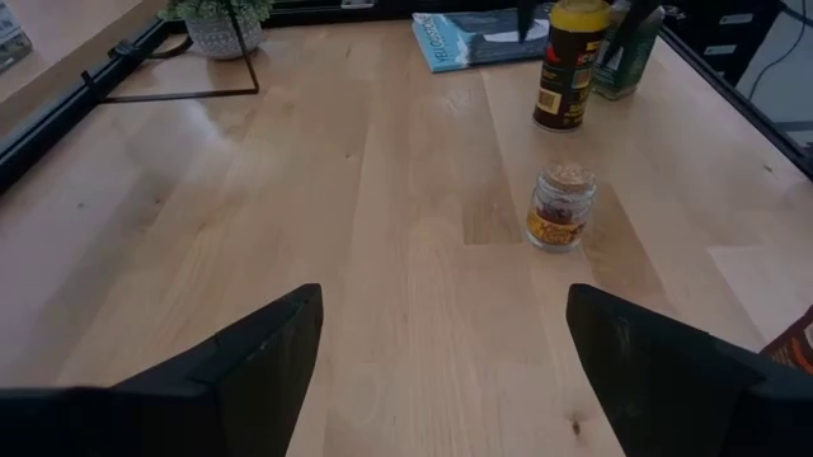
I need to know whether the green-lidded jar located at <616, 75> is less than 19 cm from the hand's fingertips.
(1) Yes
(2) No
2
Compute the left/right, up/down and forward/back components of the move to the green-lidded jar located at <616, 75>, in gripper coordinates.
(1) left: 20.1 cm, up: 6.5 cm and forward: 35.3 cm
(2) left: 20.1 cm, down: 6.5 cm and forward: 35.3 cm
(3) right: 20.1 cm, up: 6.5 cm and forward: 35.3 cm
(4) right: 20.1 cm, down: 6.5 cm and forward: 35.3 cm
3
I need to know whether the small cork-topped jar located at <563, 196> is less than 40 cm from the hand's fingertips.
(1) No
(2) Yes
2
